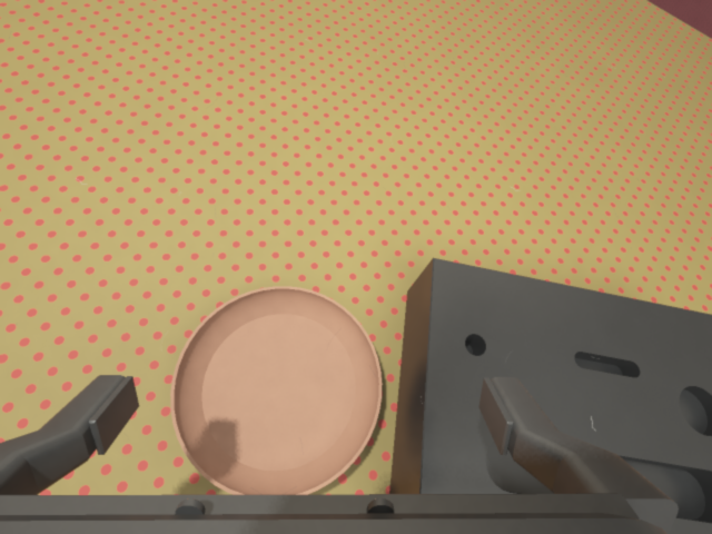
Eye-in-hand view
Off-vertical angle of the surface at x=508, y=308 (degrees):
90
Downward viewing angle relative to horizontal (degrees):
63
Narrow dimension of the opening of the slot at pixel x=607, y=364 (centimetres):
0.8
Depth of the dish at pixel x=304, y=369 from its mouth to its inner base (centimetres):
1.4
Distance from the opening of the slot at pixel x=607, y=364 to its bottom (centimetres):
1.0
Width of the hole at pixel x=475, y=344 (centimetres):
1.0
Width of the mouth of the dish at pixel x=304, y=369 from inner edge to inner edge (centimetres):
9.3
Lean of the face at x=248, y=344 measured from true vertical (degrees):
90
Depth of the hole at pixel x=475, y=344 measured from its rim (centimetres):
1.4
